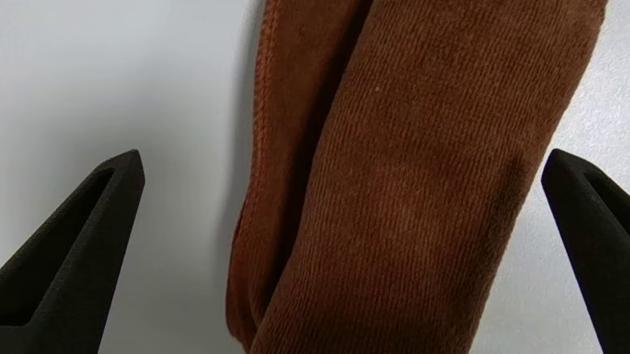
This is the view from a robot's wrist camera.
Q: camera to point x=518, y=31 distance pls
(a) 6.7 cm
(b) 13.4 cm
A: b
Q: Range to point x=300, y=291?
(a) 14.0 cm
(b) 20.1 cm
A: a
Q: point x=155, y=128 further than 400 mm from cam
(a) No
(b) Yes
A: a
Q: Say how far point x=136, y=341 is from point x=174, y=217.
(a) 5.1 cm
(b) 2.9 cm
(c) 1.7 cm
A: a
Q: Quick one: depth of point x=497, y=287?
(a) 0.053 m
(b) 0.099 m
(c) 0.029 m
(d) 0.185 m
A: d
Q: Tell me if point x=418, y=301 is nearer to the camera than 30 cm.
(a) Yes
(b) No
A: a
